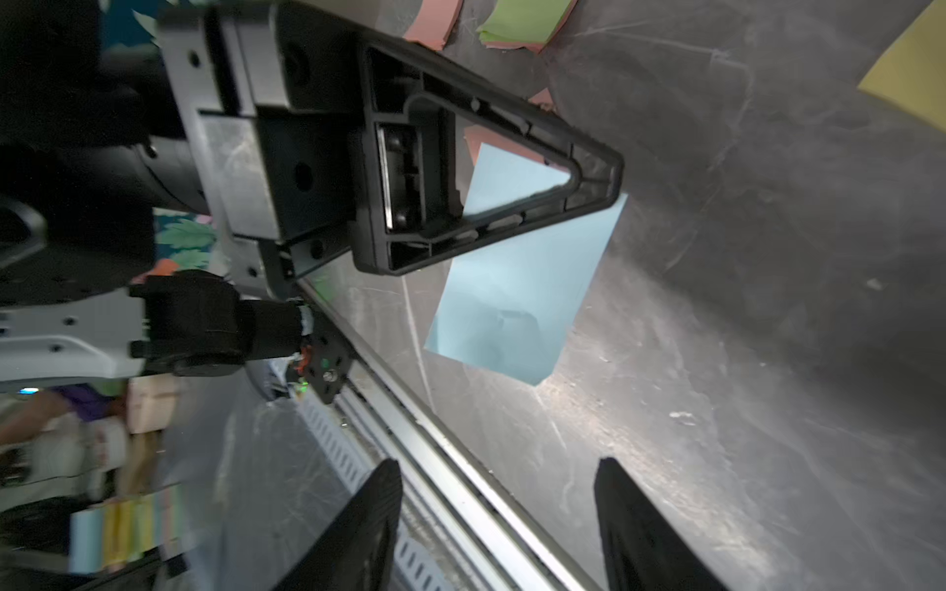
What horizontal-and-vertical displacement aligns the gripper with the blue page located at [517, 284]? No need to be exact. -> 1 cm right and 4 cm up.
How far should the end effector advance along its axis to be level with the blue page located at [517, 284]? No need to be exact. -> 5 cm.
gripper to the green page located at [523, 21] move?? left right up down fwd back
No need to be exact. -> 3 cm right, 15 cm up and 27 cm forward.
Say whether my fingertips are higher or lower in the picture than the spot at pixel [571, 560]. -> Higher.
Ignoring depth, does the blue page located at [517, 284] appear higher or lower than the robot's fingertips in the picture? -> Higher.
